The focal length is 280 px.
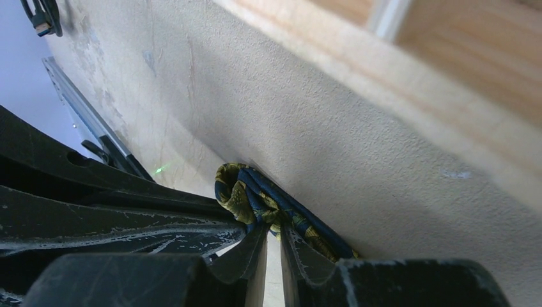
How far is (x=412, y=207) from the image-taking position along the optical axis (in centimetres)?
9.3

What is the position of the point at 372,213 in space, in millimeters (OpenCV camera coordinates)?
(38, 22, 108)

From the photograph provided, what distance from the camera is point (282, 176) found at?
0.139 m

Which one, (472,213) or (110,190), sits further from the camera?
(110,190)

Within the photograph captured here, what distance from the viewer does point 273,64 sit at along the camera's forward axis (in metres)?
0.109

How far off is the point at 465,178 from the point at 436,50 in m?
0.036

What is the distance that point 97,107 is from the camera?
0.384 metres

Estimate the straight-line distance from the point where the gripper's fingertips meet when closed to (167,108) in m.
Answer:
0.121

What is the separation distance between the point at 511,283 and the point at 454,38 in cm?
5.5

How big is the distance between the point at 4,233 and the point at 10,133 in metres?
0.039

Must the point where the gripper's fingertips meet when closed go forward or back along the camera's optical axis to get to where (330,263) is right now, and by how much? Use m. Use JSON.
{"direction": "back", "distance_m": 0.060}

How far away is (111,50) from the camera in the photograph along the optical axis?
0.232 m

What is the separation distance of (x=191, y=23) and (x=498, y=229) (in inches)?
5.76

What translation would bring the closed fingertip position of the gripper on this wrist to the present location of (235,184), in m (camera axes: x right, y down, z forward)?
(-0.020, -0.021, 0.004)

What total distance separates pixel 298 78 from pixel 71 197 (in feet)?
0.330

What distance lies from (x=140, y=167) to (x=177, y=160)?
0.461 ft

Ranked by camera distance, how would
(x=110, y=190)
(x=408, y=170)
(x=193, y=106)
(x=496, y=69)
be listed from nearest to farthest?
(x=496, y=69), (x=408, y=170), (x=110, y=190), (x=193, y=106)

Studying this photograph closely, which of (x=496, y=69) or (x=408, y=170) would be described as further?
(x=408, y=170)

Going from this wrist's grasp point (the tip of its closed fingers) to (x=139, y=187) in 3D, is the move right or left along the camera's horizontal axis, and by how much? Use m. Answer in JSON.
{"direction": "left", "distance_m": 0.059}

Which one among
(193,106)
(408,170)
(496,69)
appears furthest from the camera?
(193,106)

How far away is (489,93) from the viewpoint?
6.4cm

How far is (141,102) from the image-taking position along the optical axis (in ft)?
0.782

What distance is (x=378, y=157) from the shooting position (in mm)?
94

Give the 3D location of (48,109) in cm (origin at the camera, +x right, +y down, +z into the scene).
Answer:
(-43.1, -9.1, 51.9)

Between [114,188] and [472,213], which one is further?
[114,188]

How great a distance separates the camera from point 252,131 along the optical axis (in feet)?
0.459

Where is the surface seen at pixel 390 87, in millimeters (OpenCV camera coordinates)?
(33, -20, 80)
